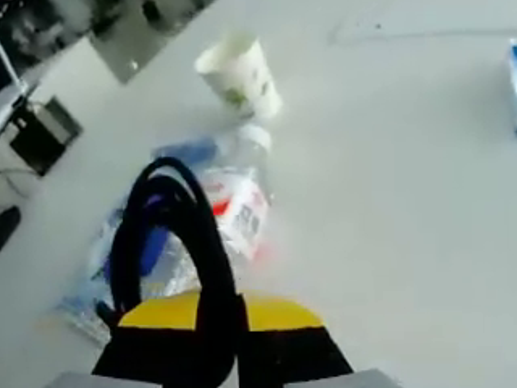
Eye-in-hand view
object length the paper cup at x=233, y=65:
97 mm
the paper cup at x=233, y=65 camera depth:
309 mm
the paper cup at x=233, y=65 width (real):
57 mm
